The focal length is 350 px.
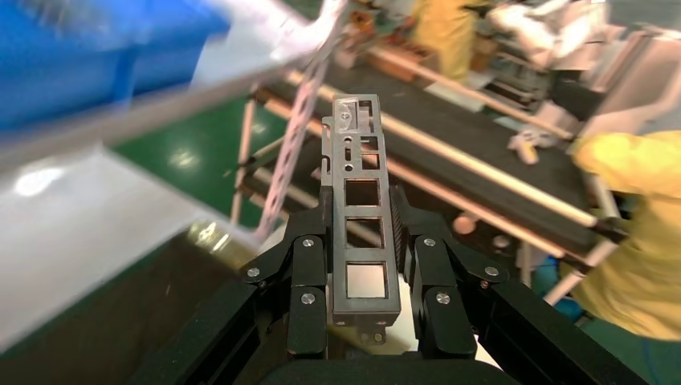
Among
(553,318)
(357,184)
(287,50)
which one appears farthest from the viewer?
(287,50)

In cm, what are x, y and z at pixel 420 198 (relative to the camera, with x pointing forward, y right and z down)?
(141.6, 32.0, 0.7)

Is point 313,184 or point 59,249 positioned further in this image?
point 313,184

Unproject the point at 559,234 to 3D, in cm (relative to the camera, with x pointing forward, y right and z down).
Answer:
(94.9, 59.6, 10.4)

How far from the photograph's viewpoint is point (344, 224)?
154 millimetres

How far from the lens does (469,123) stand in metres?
1.275

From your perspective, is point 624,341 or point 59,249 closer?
point 59,249

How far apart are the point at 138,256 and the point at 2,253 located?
168mm

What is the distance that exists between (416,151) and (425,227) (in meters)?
0.880

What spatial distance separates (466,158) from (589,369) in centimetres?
93.0

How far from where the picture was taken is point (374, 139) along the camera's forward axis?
7.22 inches

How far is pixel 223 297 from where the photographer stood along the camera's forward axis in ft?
0.315

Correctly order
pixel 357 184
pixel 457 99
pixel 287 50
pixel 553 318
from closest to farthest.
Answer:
pixel 553 318, pixel 357 184, pixel 287 50, pixel 457 99

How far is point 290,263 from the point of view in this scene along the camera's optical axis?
0.389ft

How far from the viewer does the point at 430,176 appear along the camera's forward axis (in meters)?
0.960

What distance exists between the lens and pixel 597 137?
1315 mm

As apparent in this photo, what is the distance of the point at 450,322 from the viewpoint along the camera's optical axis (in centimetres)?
8.8

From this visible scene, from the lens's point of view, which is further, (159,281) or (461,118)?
(461,118)

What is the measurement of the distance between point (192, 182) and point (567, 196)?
1.375m

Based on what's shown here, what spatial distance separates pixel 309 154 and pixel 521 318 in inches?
55.42

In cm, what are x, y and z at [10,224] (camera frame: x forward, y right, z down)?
(52.4, -50.1, 4.3)

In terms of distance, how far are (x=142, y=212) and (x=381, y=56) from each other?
1191 mm

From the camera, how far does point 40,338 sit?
437mm
